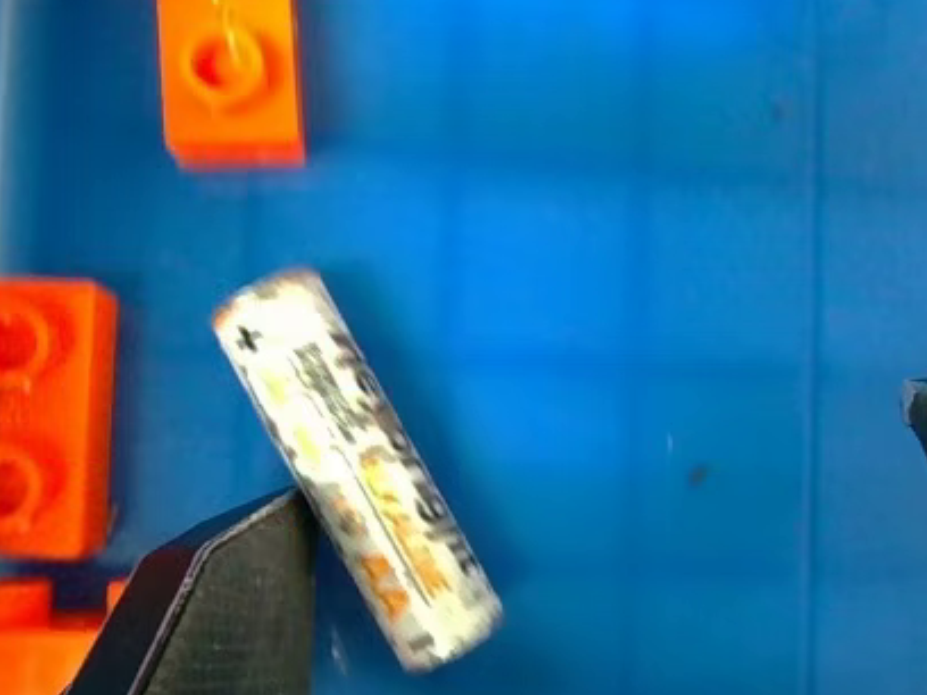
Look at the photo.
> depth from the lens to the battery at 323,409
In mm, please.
104 mm
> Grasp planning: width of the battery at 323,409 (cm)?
1.4 cm
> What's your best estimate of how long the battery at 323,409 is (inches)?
1.9 in
